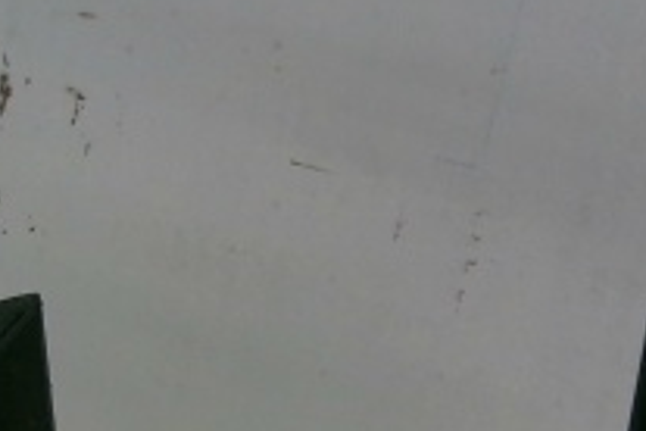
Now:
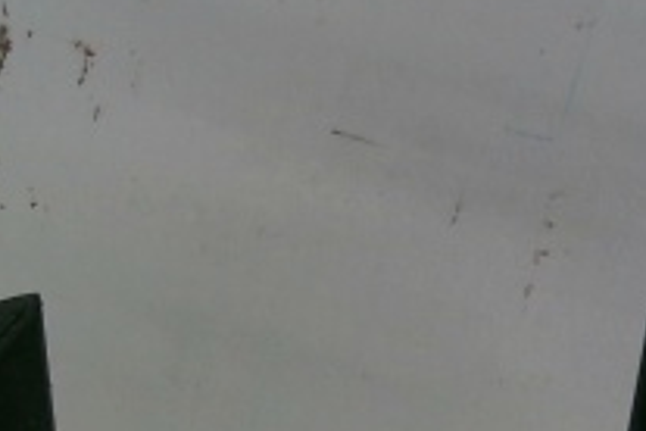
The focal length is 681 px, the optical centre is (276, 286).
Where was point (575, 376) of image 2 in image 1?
[503, 367]
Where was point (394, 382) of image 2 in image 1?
[350, 378]
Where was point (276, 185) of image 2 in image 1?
[244, 209]
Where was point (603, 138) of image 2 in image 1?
[518, 165]
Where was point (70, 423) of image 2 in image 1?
[66, 423]
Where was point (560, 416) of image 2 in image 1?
[491, 403]
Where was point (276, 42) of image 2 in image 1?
[241, 86]
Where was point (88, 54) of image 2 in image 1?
[79, 98]
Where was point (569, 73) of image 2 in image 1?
[487, 110]
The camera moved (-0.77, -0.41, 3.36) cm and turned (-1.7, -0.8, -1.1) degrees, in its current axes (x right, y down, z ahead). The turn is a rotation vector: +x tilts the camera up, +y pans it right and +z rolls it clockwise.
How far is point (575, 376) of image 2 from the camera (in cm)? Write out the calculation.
In image 1: (503, 367)
Lens distortion: small
With the camera's turn undone = (503, 367) rotated by (1.7, 0.8, 1.1) degrees = (511, 351)
Shift in x = 511 − 575 = -64 px
Pixels from centre = 511 − 276 = 235 px
Depth = (focal length × move right − pixels from centre × move ahead) / shift = (681 × (-0.77) − 235 × 3.36) / (-64) = (-524.37 − 789.6) / (-64) = -1313.97 / (-64) = 20.5 cm
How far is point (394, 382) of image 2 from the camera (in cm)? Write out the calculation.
In image 1: (350, 378)
Lens distortion: small
With the camera's turn undone = (350, 378) rotated by (1.7, 0.8, 1.1) degrees = (358, 359)
Shift in x = 358 − 394 = -36 px
Pixels from centre = 358 − 276 = 82 px
Depth = (focal length × move right − pixels from centre × move ahead) / shift = (681 × (-0.77) − 82 × 3.36) / (-36) = (-524.37 − 275.52) / (-36) = -799.89 / (-36) = 22.2 cm
